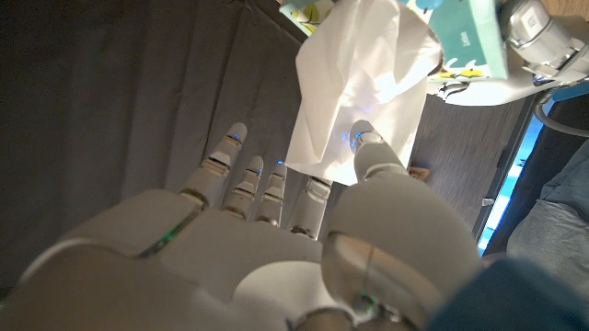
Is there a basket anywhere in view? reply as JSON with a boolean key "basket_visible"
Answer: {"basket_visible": false}
What's the camera's distance to the tissue at (363, 77)? Round it.
Answer: 11 cm.
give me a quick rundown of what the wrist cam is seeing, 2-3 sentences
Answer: A pale robot hand with jointed fingers is at a white tissue sticking out of a teal patterned box. Part of another robot hand is at the box in the upper right. There's dark grey material on the left and blue-grey fabric at the right edge.
How far apart are the tissue at (363, 77) and the spot at (487, 149) in real space, point to point? Round it.
Answer: ~257 cm
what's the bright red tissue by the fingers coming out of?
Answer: It's white, not red; a teal patterned box.
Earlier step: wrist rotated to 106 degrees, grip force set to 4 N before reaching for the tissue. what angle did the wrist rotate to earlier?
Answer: 106 degrees
